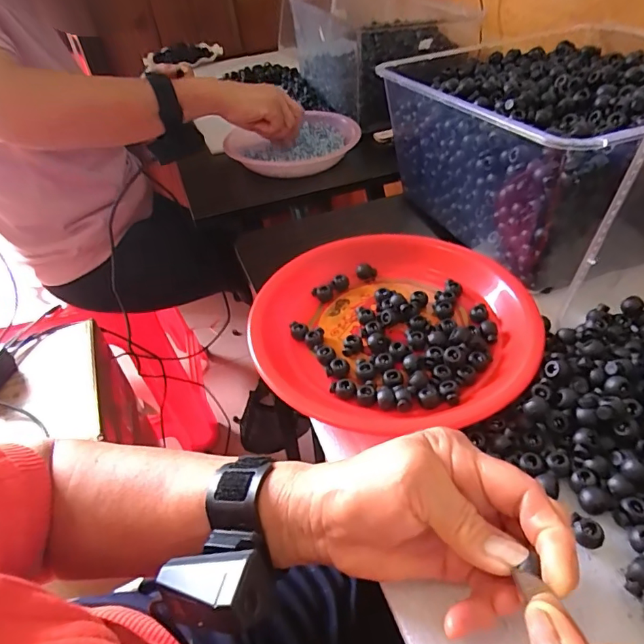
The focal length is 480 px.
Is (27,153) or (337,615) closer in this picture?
(337,615)

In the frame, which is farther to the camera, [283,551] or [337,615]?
[337,615]

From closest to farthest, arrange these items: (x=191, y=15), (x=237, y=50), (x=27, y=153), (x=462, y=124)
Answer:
(x=462, y=124), (x=27, y=153), (x=191, y=15), (x=237, y=50)

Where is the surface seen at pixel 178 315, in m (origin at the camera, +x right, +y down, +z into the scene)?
(-0.398, -0.018, 1.318)

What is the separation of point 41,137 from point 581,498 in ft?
2.123

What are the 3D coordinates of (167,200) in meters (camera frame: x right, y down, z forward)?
(-0.305, -0.240, 0.938)

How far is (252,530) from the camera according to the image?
269 millimetres

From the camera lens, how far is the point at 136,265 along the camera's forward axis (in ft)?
3.051

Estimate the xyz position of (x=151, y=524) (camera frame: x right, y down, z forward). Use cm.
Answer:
(-10.5, 12.4, 29.3)

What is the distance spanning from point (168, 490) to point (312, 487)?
0.324 feet

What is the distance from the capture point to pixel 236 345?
1463mm

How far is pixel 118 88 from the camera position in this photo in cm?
55.5

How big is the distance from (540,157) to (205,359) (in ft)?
3.891

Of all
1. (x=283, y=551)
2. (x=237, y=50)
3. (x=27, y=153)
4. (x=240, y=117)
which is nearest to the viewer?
(x=283, y=551)

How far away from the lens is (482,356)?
0.369m

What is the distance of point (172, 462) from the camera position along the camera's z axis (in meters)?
0.319

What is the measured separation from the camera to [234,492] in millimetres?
275

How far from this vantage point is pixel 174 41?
3.559 feet

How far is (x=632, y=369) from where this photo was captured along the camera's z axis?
32.5 centimetres

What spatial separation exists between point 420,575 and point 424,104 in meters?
0.412

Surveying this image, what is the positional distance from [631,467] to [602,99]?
0.307 m

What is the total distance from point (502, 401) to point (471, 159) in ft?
0.745

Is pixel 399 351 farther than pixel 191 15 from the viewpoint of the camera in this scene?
No
